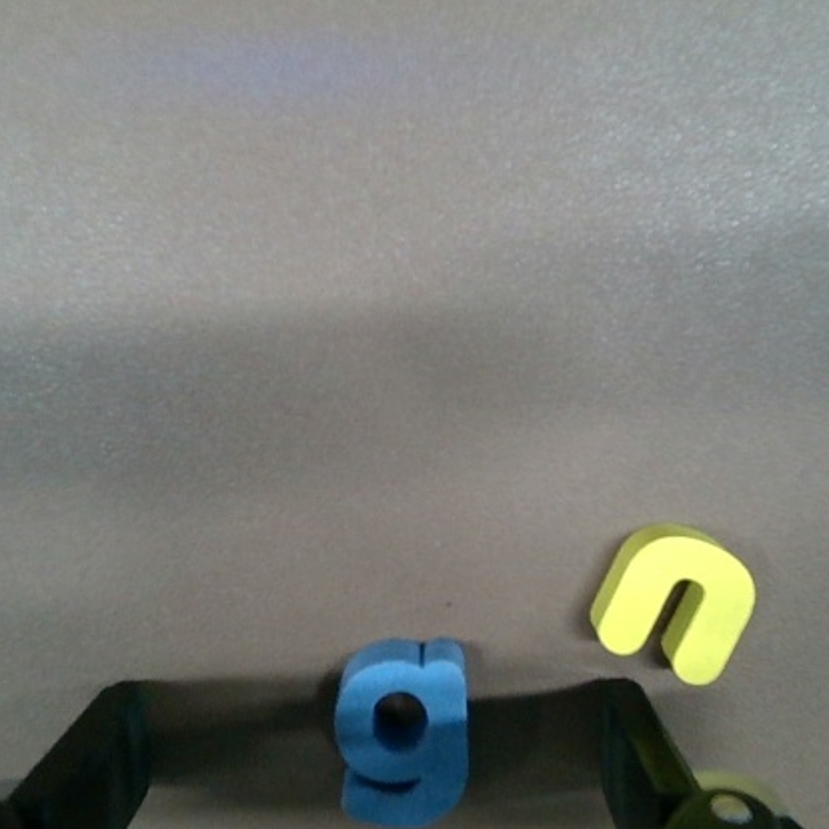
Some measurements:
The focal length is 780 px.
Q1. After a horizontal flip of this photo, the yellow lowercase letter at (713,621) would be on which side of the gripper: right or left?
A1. Left

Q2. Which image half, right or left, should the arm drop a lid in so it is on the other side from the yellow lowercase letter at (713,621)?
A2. Left

